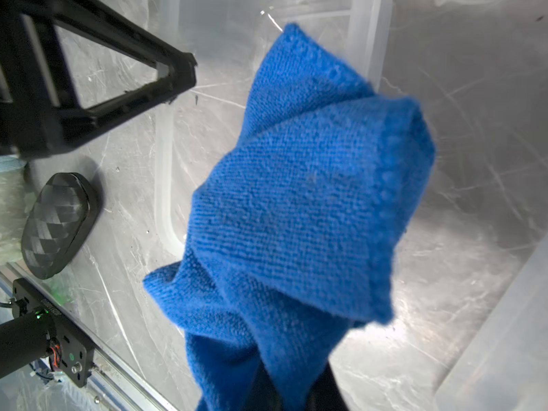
What distance separates pixel (93, 284) from pixel (395, 368)? Measure in inches. Round it. Around 14 inches
I need the depth offset of pixel (93, 284) relative to pixel (293, 347), please. Measure in inches. Round it. Around 10 inches
How far is pixel (519, 147) from me, looking through this camera? Measure in inches. Round it. Around 5 inches
